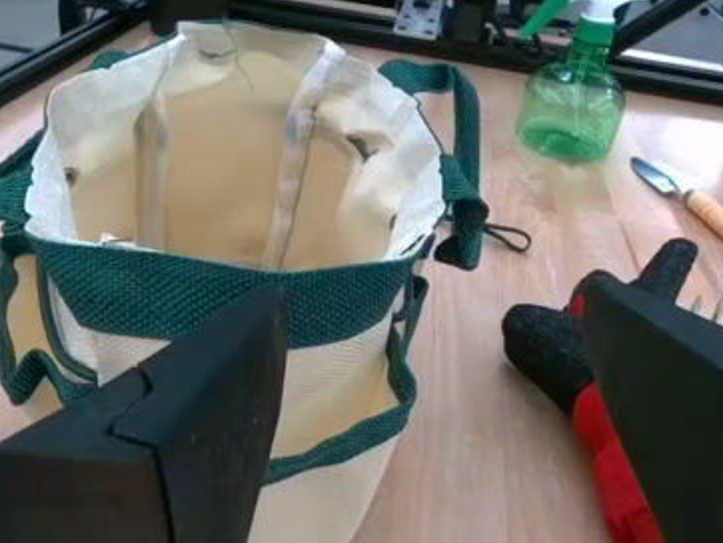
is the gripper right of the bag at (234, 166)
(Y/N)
Y
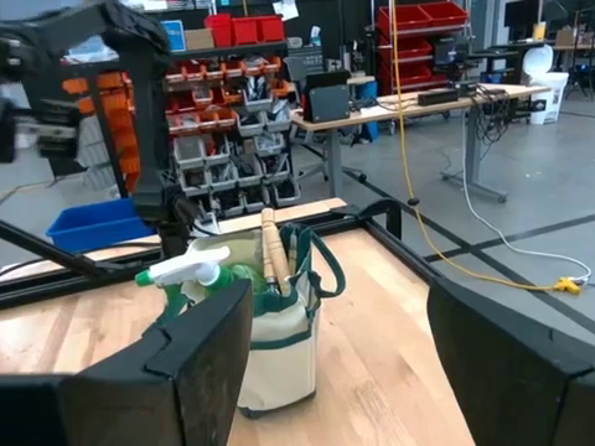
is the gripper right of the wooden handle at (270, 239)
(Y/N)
Y
